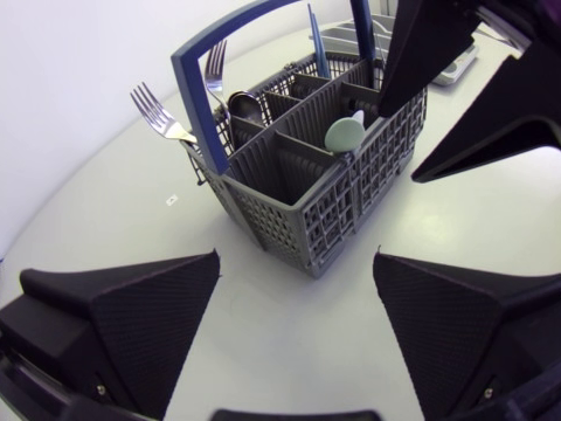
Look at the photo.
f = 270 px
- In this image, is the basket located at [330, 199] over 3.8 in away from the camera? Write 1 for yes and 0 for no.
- 1
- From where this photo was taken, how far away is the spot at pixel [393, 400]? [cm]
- 16.0 cm
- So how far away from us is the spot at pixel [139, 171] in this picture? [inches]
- 17.1 in
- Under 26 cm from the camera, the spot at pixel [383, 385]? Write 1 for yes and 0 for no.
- 1
